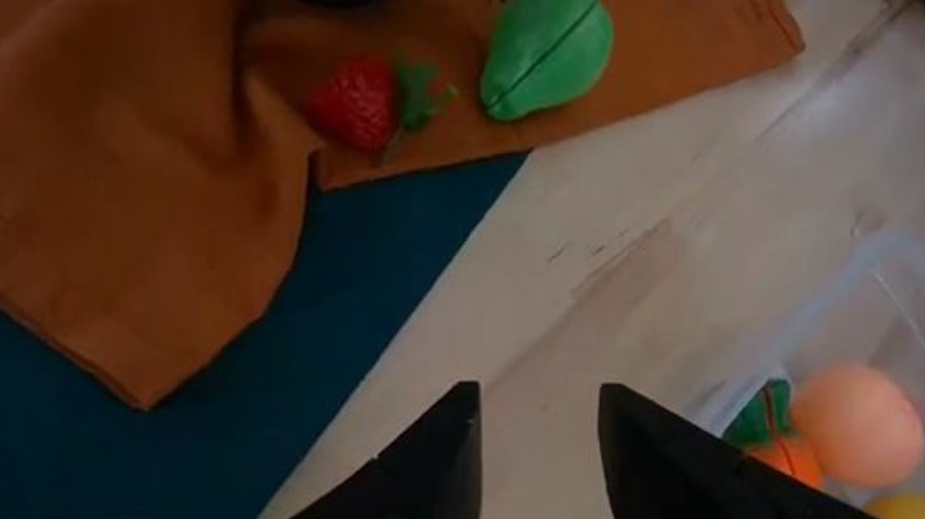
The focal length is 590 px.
Q1. How wide does the small strawberry measure in inches?
A1. 1.5 inches.

Q2. Camera distance of the small strawberry in inches?
A2. 8.1 inches.

Q3. Along the viewing direction, how far away is the teal cloth in inches?
A3. 6.4 inches.

